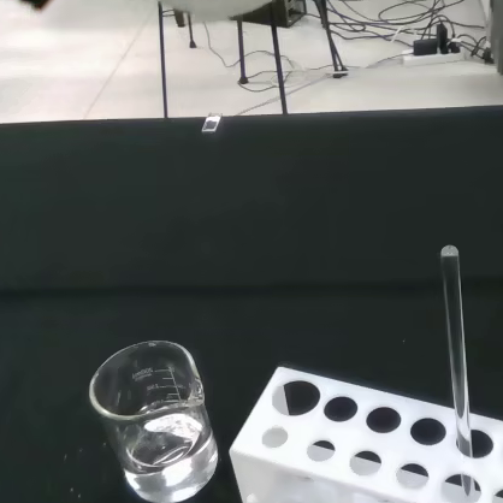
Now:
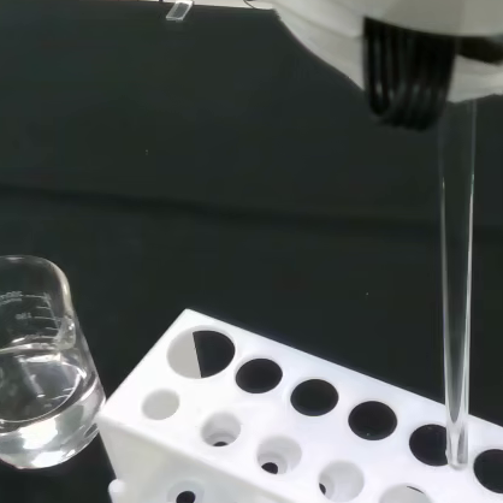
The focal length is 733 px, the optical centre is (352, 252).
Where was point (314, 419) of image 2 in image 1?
[386, 435]
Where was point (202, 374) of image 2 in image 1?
[295, 414]
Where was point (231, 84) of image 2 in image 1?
[265, 181]
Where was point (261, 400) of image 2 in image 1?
[345, 425]
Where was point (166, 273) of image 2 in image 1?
[242, 343]
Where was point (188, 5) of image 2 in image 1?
[217, 118]
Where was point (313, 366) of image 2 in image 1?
[379, 398]
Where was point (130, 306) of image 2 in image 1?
[219, 372]
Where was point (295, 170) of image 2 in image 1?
[329, 247]
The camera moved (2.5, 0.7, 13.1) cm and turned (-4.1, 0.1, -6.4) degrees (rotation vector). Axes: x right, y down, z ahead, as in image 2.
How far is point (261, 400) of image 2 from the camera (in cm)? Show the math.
Match in image 1: (345, 425)
Lens distortion: small
With the camera's turn undone = (345, 425) rotated by (4.1, -0.1, 6.4) degrees = (328, 369)
Shift in x = 328 - 261 = 67 px
Pixels from centre = 328 - 352 = -24 px
Depth = (focal length * move right - pixels from centre * move ahead) / shift = (733 * 2.5 - (-24) * 13.1) / 67 = (1832.5 - (-314.4)) / 67 = 2146.9 / 67 = 32.0 cm
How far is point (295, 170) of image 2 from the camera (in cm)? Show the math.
Match in image 1: (329, 247)
Lens distortion: small
With the camera's turn undone = (329, 247) rotated by (4.1, -0.1, 6.4) degrees = (331, 192)
Shift in x = 331 - 295 = 36 px
Pixels from centre = 331 - 352 = -21 px
Depth = (focal length * move right - pixels from centre * move ahead) / shift = (733 * 2.5 - (-21) * 13.1) / 36 = (1832.5 - (-275.1)) / 36 = 2107.6 / 36 = 58.5 cm
